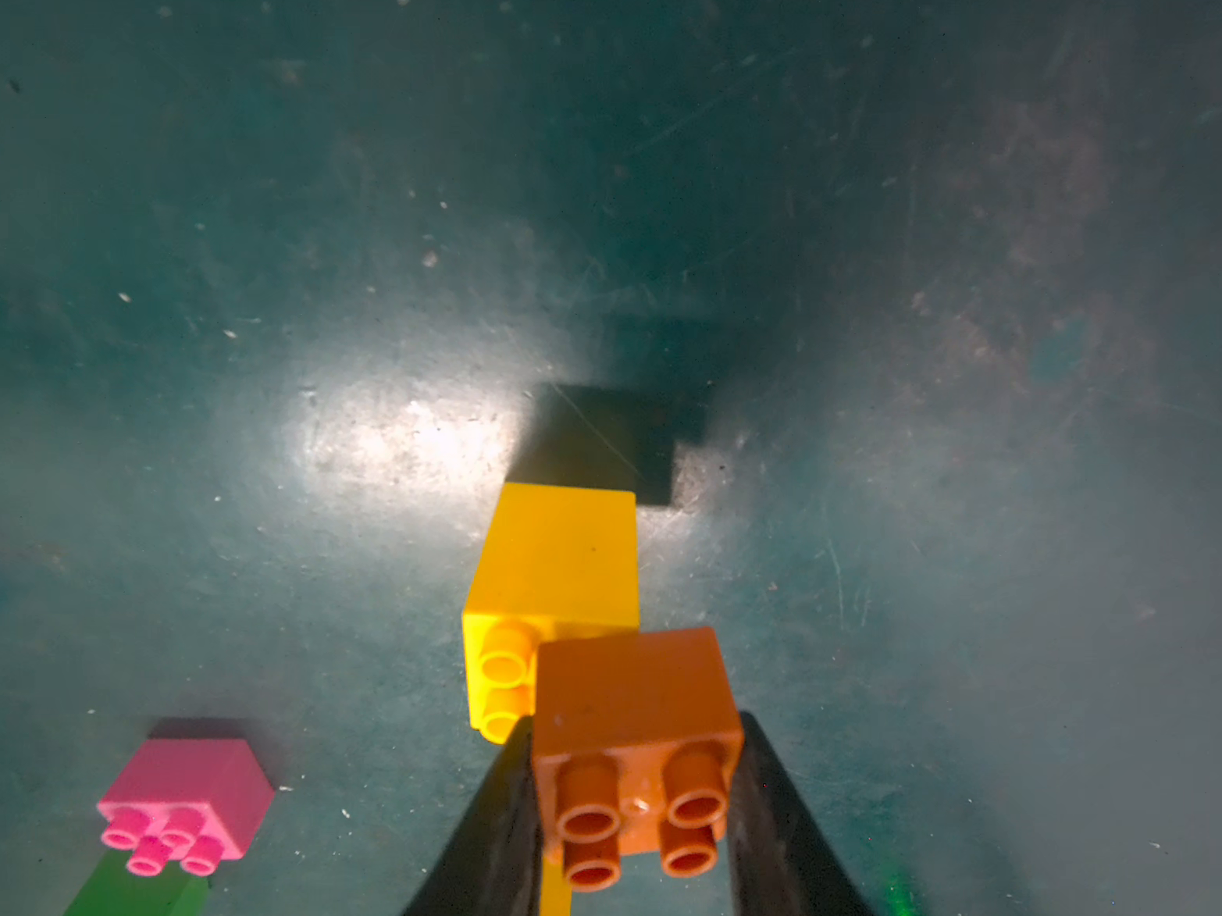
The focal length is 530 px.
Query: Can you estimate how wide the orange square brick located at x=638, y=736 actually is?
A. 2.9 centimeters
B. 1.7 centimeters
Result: A.
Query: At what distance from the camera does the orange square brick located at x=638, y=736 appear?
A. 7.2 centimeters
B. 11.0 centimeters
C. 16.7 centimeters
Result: A.
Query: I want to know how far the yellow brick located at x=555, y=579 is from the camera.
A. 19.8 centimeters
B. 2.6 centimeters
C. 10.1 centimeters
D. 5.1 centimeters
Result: C.
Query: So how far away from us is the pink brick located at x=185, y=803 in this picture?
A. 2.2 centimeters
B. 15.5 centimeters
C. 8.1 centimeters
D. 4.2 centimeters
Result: B.
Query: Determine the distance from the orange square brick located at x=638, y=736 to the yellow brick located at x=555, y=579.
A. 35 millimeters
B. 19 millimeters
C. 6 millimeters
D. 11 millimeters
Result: A.
